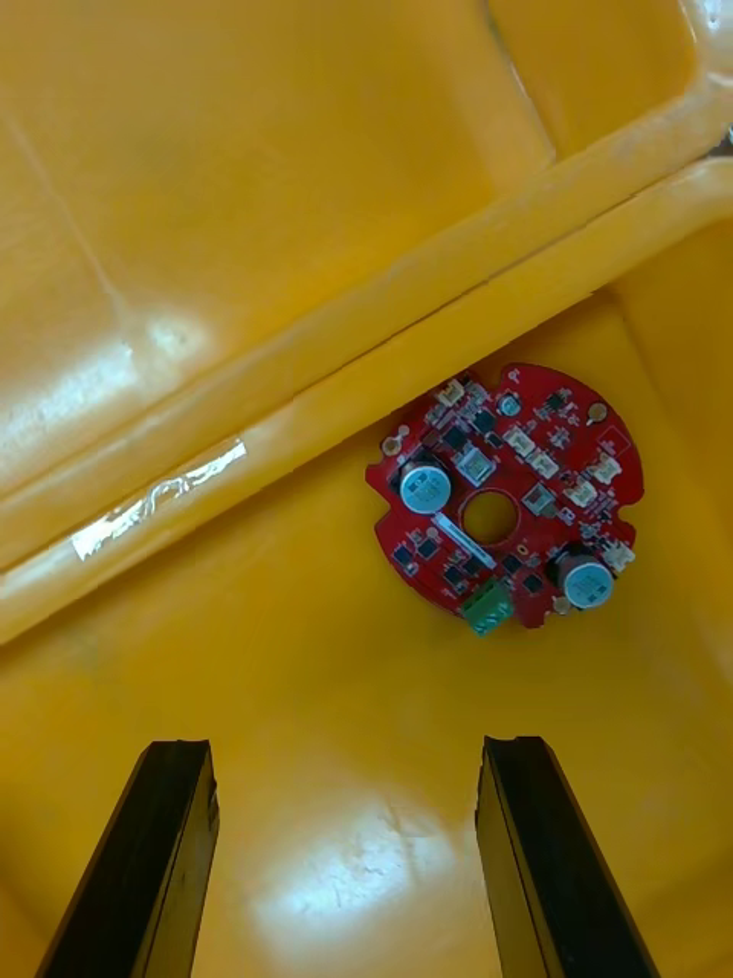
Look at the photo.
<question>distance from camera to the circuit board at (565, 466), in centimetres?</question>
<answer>20.1 cm, roughly.</answer>
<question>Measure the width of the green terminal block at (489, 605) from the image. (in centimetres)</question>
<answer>Best guess: 1.6 cm.</answer>
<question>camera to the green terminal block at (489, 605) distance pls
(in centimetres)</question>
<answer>The depth is 20.1 cm.</answer>
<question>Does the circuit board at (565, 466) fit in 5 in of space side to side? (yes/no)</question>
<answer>yes</answer>
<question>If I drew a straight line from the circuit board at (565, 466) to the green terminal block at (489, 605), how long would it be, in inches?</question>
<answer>Roughly 2.1 in in a straight line.</answer>
